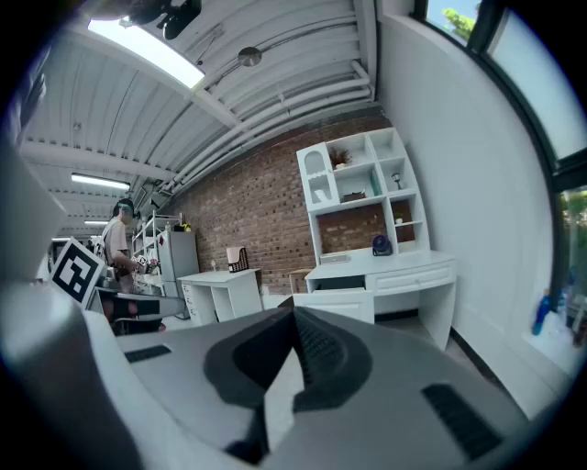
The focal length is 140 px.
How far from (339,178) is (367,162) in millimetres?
325

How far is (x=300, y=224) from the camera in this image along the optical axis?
63.10 inches

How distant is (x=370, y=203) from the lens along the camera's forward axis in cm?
123.5

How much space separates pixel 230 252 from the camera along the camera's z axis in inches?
65.12

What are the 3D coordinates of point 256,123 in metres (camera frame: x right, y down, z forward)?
(-0.543, -1.605, 1.636)

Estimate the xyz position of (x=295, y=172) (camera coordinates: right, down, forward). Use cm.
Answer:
(2.1, -78.0, 162.6)

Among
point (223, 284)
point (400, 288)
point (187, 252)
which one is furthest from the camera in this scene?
point (187, 252)

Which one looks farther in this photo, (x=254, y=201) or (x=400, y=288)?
(x=254, y=201)

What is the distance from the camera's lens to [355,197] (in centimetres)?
117.0

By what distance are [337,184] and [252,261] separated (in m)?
1.418

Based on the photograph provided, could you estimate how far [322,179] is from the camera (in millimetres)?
1218

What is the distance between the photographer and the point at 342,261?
1176 millimetres

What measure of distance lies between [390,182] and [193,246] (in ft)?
9.907

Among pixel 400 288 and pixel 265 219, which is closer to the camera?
pixel 400 288

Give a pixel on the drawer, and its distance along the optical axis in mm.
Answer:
[337,300], 592 mm

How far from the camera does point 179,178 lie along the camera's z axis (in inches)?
75.61

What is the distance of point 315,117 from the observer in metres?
1.508

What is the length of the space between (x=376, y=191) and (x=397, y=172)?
1.304 feet
